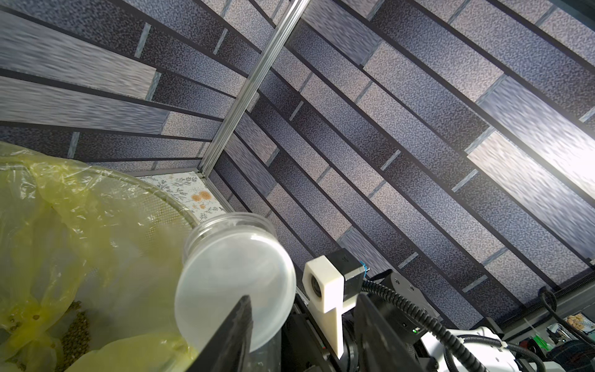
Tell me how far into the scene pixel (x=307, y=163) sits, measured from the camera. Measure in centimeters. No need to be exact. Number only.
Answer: 71
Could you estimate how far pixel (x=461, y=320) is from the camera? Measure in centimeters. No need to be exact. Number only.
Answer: 59
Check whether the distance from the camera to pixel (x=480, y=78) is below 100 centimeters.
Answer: Yes.
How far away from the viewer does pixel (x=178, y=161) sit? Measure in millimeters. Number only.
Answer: 757
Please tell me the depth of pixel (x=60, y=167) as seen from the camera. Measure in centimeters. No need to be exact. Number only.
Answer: 21
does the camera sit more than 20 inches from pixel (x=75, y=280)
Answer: No.
